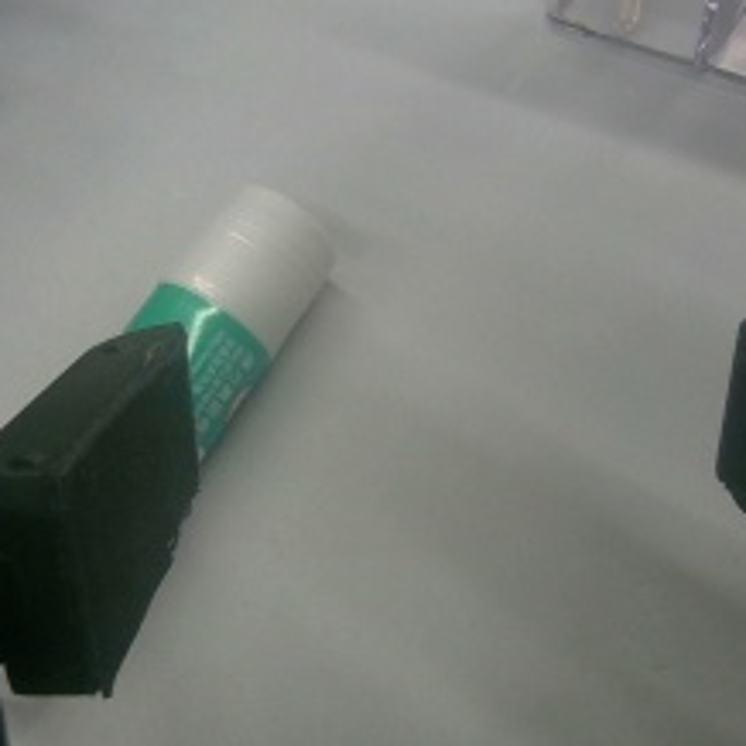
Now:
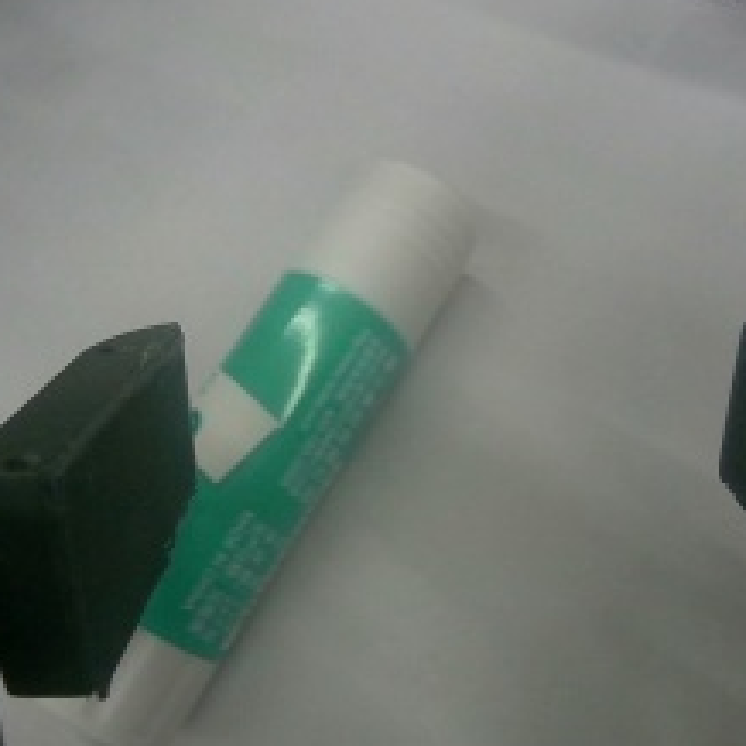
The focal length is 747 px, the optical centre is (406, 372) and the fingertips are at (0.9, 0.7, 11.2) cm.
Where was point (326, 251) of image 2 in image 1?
[193, 265]
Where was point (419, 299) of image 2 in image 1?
[276, 306]
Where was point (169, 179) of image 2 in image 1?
[79, 201]
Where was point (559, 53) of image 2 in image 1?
[430, 85]
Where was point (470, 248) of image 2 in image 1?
[330, 261]
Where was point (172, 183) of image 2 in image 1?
[81, 205]
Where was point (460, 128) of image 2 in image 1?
[339, 154]
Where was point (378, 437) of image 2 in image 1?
[247, 430]
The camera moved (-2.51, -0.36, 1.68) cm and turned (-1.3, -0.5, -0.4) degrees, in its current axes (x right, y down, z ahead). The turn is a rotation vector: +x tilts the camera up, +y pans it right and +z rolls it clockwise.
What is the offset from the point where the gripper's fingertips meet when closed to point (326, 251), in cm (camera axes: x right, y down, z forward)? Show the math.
Same point in image 1: (193, 265)
Lens distortion: small
Corrected for the turn = (193, 265) rotated by (1.3, 0.5, 0.4) degrees = (200, 246)
Parallax in x = 200 - 326 = -126 px
Pixels from centre = 200 - 406 = -206 px
Depth = (focal length * move right - pixels from centre * move ahead) / parallax = (747 * (-2.51) - (-206) * 1.68) / (-126) = (-1874.97 - (-346.08)) / (-126) = -1528.89 / (-126) = 12.1 cm
Right of the camera = (x - centre x) * depth / focal length = (326 - 406) * 12.1 / 747 = -1.3 cm
Down from the camera = (y - centre y) * depth / focal length = (251 - 372) * 12.1 / 747 = -2.0 cm
From the fingertips = (right, down, depth) - fingertips = (-1.3, -2.0, 12.1) - (0.9, 0.7, 11.2) = (-2.2, -2.7, 0.9) cm
Would closing now pinch that exact spot? no
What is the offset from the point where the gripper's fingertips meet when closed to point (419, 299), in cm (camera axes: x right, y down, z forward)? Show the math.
Same point in image 1: (276, 306)
Lens distortion: small
Corrected for the turn = (276, 306) rotated by (1.3, 0.5, 0.4) degrees = (283, 288)
Parallax in x = 283 - 419 = -136 px
Pixels from centre = 283 - 406 = -123 px
Depth = (focal length * move right - pixels from centre * move ahead) / parallax = (747 * (-2.51) - (-123) * 1.68) / (-136) = (-1874.97 - (-206.64)) / (-136) = -1668.33 / (-136) = 12.3 cm
Right of the camera = (x - centre x) * depth / focal length = (419 - 406) * 12.3 / 747 = 0.2 cm
Down from the camera = (y - centre y) * depth / focal length = (299 - 372) * 12.3 / 747 = -1.2 cm
From the fingertips = (right, down, depth) - fingertips = (0.2, -1.2, 12.3) - (0.9, 0.7, 11.2) = (-0.7, -1.9, 1.1) cm
Would closing now pinch that exact spot? maybe
